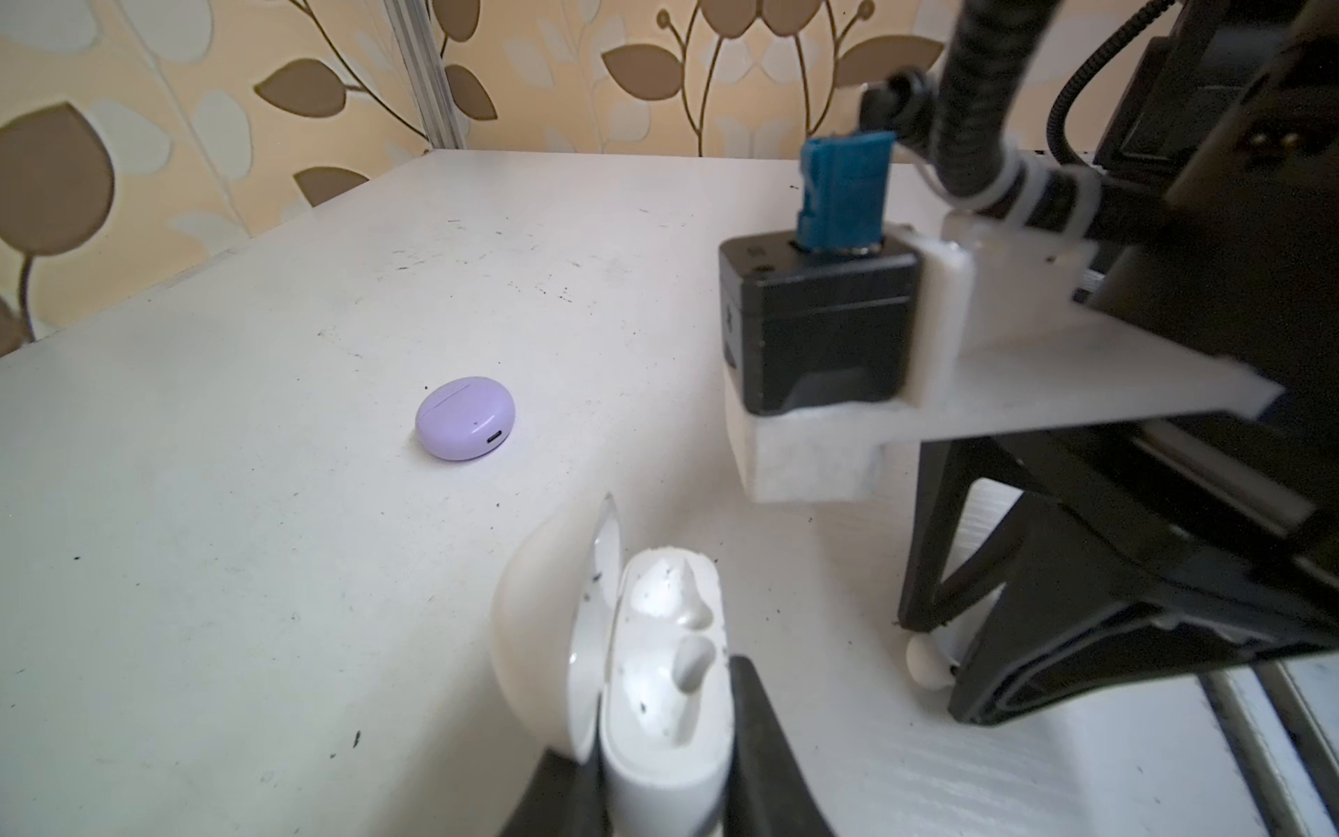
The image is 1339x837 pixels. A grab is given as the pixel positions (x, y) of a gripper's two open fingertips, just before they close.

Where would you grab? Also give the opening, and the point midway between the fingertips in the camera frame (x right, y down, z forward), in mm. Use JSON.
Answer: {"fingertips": [[402, 458], [533, 400]], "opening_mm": 71, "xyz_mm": [-106, 6, 251]}

